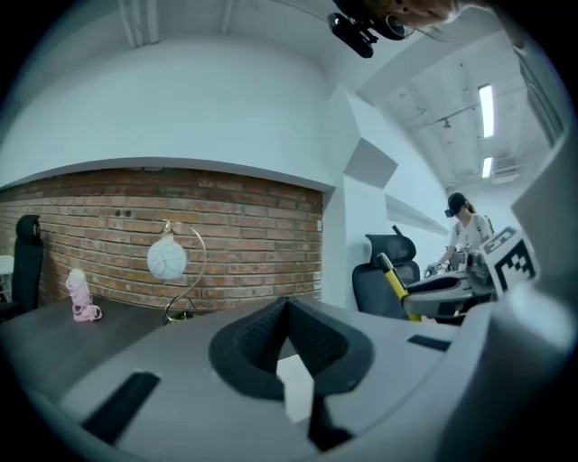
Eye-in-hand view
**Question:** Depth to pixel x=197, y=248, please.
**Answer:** approx. 21.8 inches

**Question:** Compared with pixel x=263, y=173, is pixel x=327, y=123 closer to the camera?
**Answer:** no

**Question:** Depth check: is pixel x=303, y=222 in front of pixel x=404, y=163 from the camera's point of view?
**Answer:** yes

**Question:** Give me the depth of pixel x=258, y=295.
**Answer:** approx. 25.4 inches

